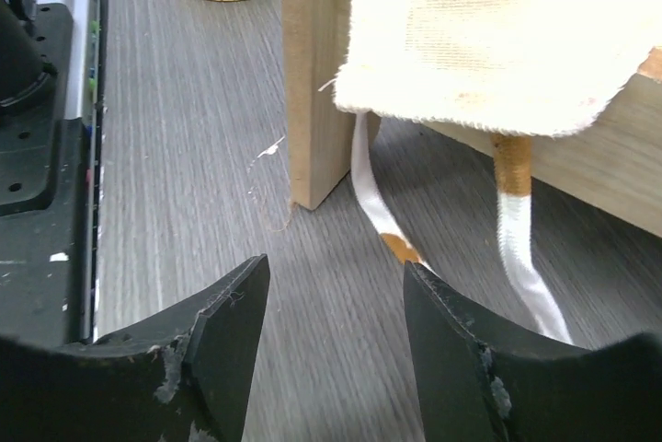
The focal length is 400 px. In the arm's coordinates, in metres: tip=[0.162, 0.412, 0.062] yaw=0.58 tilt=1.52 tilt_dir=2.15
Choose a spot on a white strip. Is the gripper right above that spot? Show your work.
White strip: pixel (513, 216)
Going straight down, the gripper lands at: (328, 319)
Offset right in the picture ~ 0.053 m
Offset up in the picture ~ -0.003 m
Picture right, in the arm's axes = (cos(yaw), sin(yaw)) = (cos(0.58), sin(0.58)) = (0.836, 0.548)
Picture up, in the arm's axes = (-sin(yaw), cos(yaw)) = (-0.548, 0.836)
Move = offset right * picture right + offset up * picture up = 0.053 * (0.836, 0.548) + (-0.003) * (-0.548, 0.836) = (0.046, 0.027) m
Goal = tip + move = (0.162, 0.412) + (0.046, 0.027) = (0.208, 0.439) m
Distance to move = sqrt(0.046**2 + 0.027**2) = 0.053 m
Lined up (within 0.02 m)? 0.053 >= 0.02, so no
